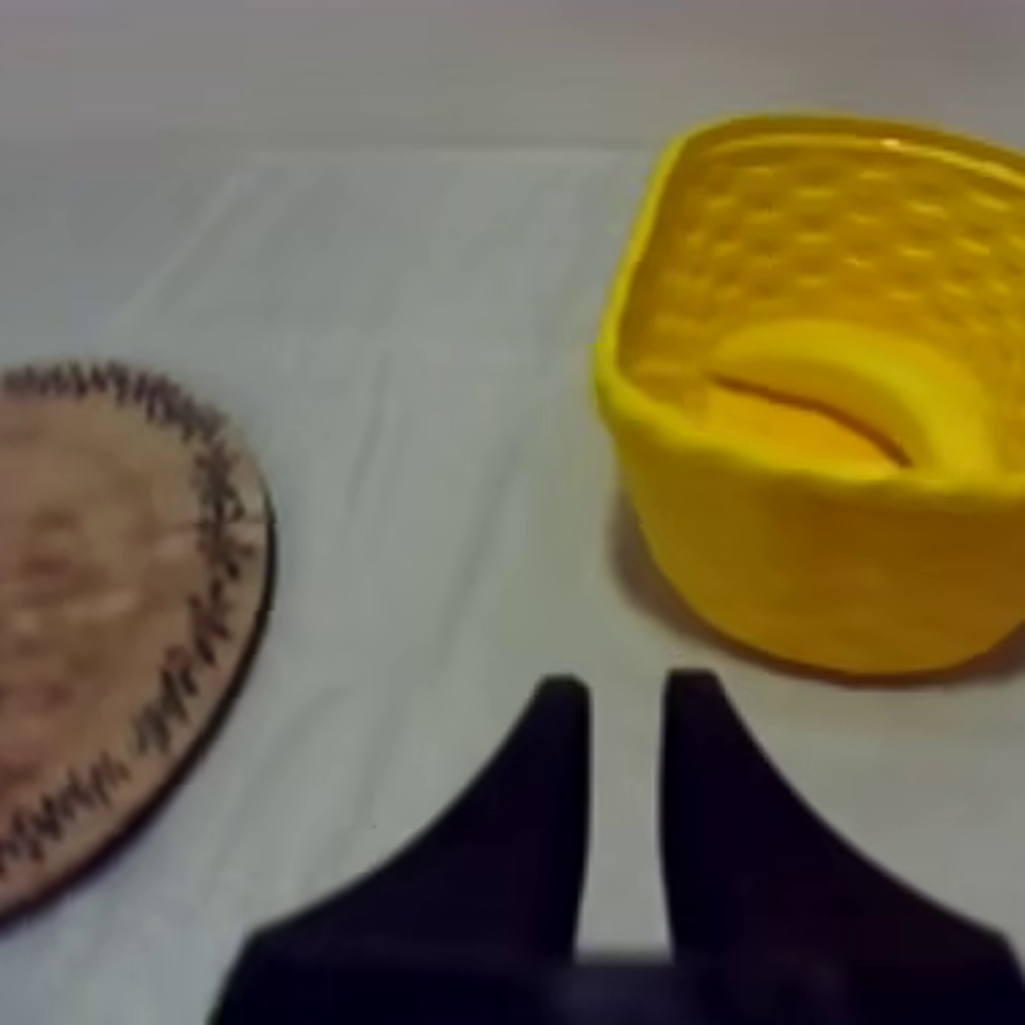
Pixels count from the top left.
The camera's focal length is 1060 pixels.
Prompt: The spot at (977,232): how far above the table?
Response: 67 millimeters

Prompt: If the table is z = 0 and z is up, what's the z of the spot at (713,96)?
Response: 33 millimeters

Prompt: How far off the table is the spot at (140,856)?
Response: 0 millimeters

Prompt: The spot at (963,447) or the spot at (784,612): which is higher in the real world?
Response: the spot at (784,612)

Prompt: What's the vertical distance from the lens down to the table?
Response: 299 millimeters

